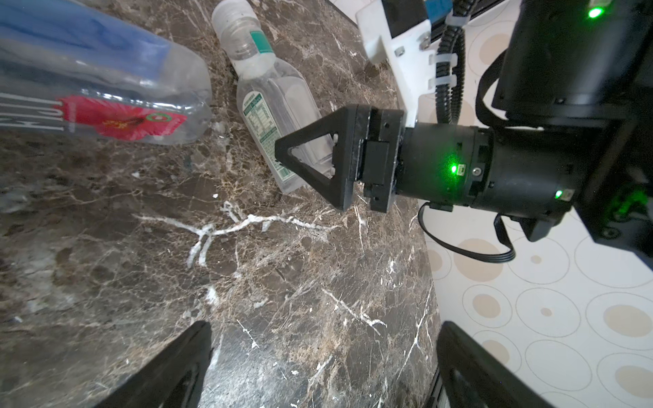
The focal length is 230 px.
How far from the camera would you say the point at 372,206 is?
16.0 cm

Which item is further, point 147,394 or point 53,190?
point 53,190

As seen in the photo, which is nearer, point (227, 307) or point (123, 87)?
point (123, 87)

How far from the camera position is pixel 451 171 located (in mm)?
153

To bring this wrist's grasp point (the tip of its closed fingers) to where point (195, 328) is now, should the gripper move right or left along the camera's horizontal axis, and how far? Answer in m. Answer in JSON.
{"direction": "left", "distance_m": 0.048}

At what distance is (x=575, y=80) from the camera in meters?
0.11

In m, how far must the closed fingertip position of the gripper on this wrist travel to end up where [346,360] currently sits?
0.24

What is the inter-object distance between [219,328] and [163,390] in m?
0.13

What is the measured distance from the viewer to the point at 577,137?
0.443ft

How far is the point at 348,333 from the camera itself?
0.990 ft

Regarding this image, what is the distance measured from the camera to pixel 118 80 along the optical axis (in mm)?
114

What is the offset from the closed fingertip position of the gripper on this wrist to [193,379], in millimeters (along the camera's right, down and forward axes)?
(-46, 8, -12)

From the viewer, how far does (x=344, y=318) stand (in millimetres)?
300

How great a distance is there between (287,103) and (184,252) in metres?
0.14

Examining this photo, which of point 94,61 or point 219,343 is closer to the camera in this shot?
point 94,61

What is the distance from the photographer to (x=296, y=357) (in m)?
0.23

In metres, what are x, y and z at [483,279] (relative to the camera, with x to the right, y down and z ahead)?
(0.402, 0.177, 0.576)

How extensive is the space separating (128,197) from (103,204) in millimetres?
13

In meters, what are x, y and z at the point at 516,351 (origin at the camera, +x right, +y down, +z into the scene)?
(0.467, 0.332, 0.552)

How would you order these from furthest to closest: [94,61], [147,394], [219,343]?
[219,343], [94,61], [147,394]

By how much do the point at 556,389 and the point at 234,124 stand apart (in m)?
0.82

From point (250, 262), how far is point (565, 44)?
24.4 centimetres

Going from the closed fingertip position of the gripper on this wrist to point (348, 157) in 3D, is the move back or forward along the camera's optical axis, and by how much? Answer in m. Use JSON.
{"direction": "forward", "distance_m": 0.056}

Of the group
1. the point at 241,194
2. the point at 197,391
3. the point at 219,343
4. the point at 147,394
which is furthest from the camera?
the point at 241,194

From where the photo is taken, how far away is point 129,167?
6.12 inches

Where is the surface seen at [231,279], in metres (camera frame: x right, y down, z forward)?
(-0.079, 0.061, 0.197)
